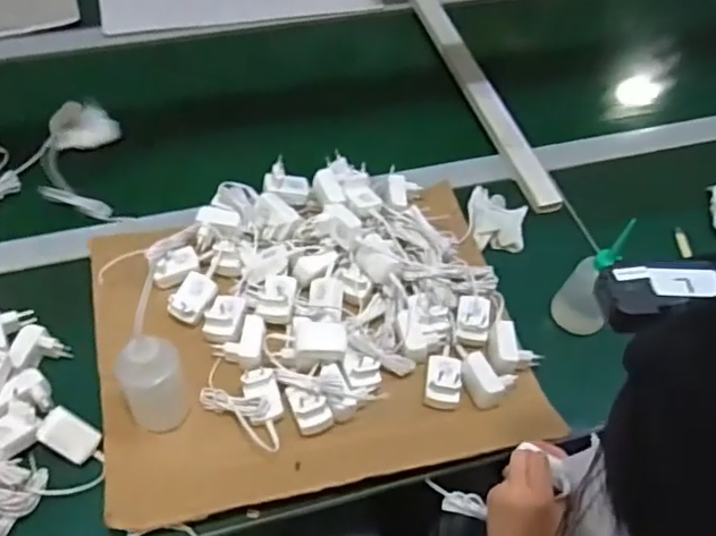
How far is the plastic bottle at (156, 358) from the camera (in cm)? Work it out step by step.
Endpoints: (144, 281), (183, 422)
True size ≈ 14.8 cm
Apparent size = √((183 − 144)² + (422 − 281)²) = 146 px
Focal length ≈ 680 px
Depth = focal length × true size / apparent size = 680 × 14.8 / 146 = 68.9 cm
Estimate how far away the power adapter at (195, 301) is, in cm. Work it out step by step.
Endpoints: (207, 275), (177, 320)
True size ≈ 6.7 cm
Apparent size = √((207 − 177)² + (320 − 275)²) = 54 px
Depth = focal length × true size / apparent size = 680 × 6.7 / 54 = 84.4 cm
